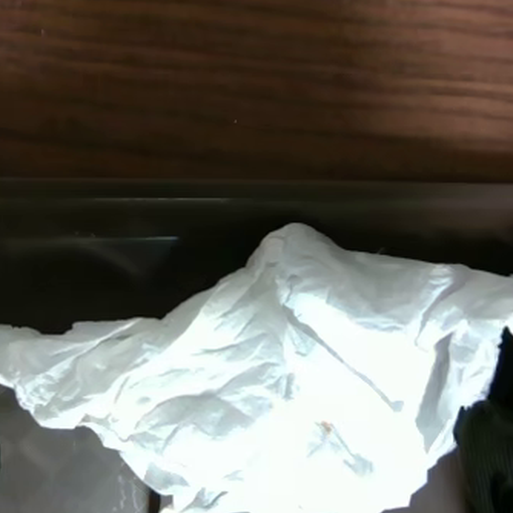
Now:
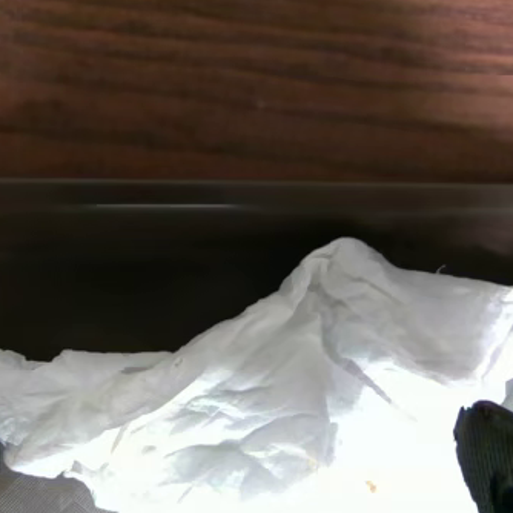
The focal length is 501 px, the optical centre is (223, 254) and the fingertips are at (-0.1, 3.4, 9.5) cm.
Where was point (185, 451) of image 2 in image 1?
[173, 400]
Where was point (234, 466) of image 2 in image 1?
[212, 409]
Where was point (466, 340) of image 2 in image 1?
[399, 305]
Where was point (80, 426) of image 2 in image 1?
[91, 384]
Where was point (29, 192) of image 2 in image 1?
[52, 189]
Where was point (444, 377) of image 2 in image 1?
[383, 335]
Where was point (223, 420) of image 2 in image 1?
[203, 373]
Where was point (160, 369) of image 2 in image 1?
[151, 334]
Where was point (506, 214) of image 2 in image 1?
[438, 207]
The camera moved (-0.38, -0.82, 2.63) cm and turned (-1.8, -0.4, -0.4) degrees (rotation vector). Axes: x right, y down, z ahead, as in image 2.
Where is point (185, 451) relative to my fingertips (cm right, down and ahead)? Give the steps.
In image 1: (173, 400)
Lens distortion: small
Without the rotation = (173, 400) rotated by (1.8, 0.4, 0.4) degrees = (176, 383)
Shift in y = 383 - 451 = -68 px
Pixels from centre = 383 - 254 = 129 px
Depth = (focal length * move down - pixels from centre * move ahead) / shift = (501 * (-0.82) - 129 * 2.63) / (-68) = (-410.82 - 339.27) / (-68) = -750.09 / (-68) = 11.0 cm
Right of the camera = (x - centre x) * depth / focal length = (185 - 223) * 11.0 / 501 = -0.8 cm
Down from the camera = (y - centre y) * depth / focal length = (451 - 254) * 11.0 / 501 = 4.3 cm
From the fingertips = (right, down, depth) - fingertips = (-0.8, 4.3, 11.0) - (-0.1, 3.4, 9.5) = (-0.7, 0.9, 1.5) cm
Between the fingers? maybe
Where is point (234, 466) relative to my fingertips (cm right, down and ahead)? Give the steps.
In image 1: (212, 409)
Lens distortion: small
Without the rotation = (212, 409) rotated by (1.8, 0.4, 0.4) degrees = (215, 392)
Shift in y = 392 - 466 = -74 px
Pixels from centre = 392 - 254 = 138 px
Depth = (focal length * move down - pixels from centre * move ahead) / shift = (501 * (-0.82) - 138 * 2.63) / (-74) = (-410.82 - 362.94) / (-74) = -773.76 / (-74) = 10.5 cm
Right of the camera = (x - centre x) * depth / focal length = (234 - 223) * 10.5 / 501 = 0.2 cm
Down from the camera = (y - centre y) * depth / focal length = (466 - 254) * 10.5 / 501 = 4.4 cm
From the fingertips = (right, down, depth) - fingertips = (0.2, 4.4, 10.5) - (-0.1, 3.4, 9.5) = (0.3, 1.0, 1.0) cm
Between the fingers? maybe
